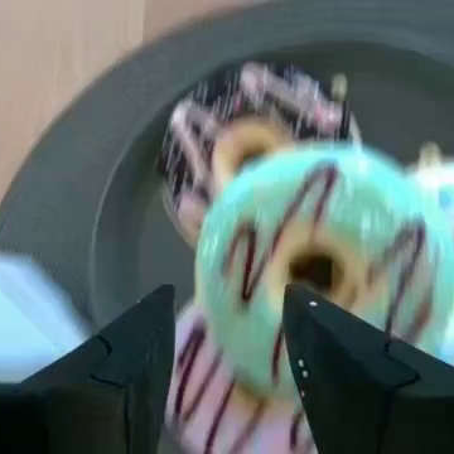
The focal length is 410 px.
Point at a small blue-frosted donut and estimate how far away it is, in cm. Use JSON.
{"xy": [323, 220], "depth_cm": 12.3}
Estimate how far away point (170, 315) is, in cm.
8.4
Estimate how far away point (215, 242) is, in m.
0.131
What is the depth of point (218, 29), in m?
0.194
